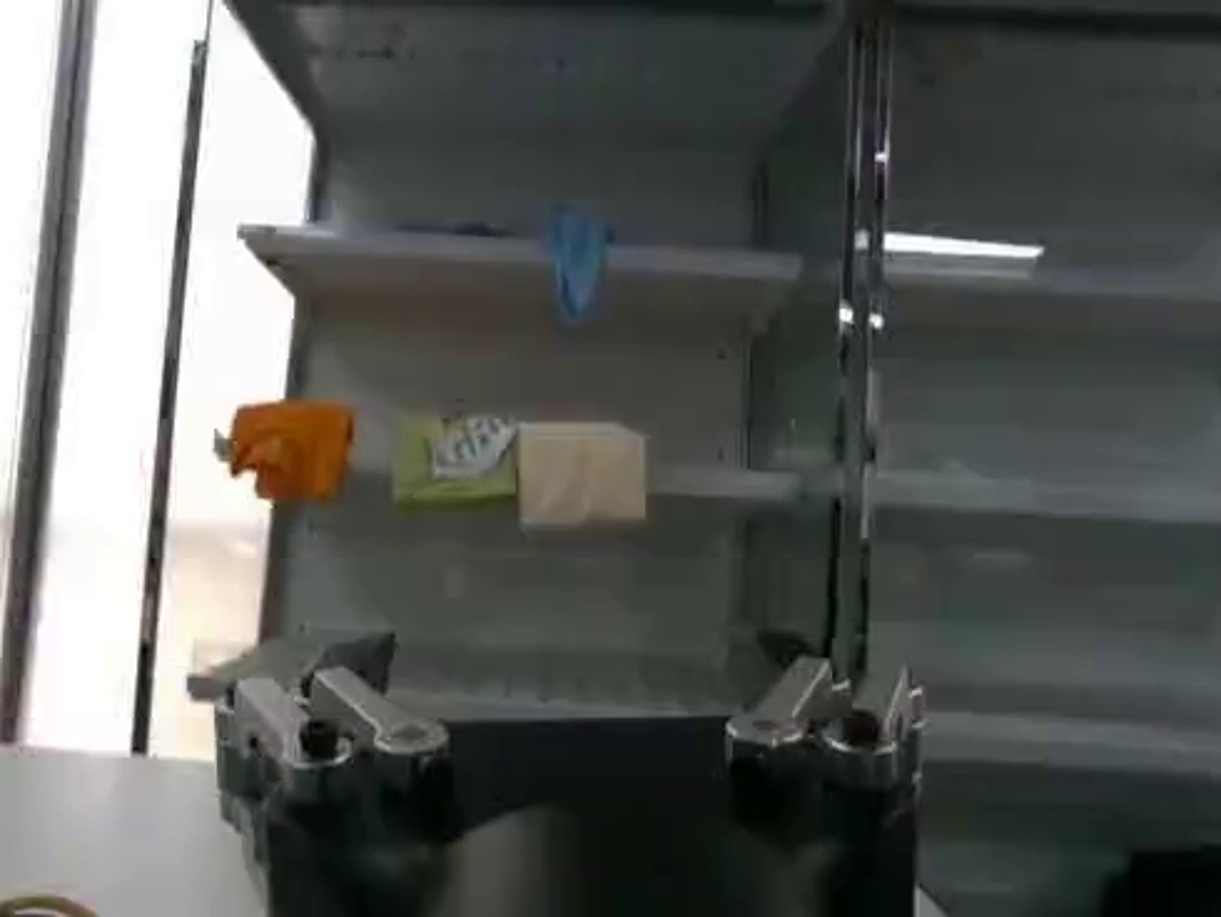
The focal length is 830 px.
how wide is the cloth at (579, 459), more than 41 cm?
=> No
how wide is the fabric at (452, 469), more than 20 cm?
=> No
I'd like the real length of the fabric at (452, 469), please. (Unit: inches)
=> 7 in
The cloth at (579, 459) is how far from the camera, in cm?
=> 123 cm
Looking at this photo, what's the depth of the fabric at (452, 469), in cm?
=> 123 cm
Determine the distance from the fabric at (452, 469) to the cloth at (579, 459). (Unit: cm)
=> 19 cm
